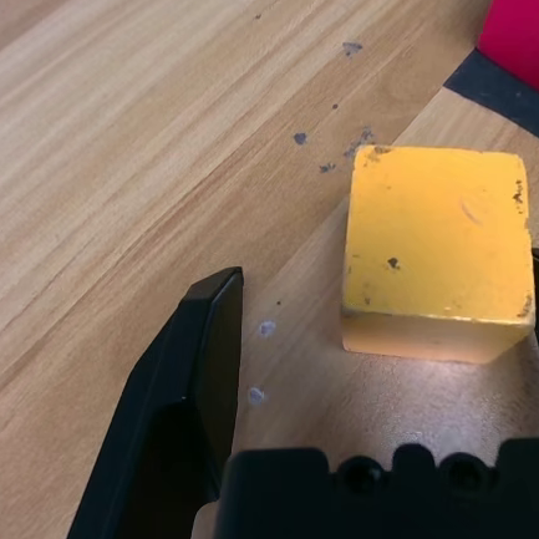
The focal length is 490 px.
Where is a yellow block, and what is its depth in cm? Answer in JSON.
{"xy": [437, 250], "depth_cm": 9.9}
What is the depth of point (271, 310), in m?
0.135
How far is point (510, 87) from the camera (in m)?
0.163
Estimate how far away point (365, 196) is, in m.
0.104
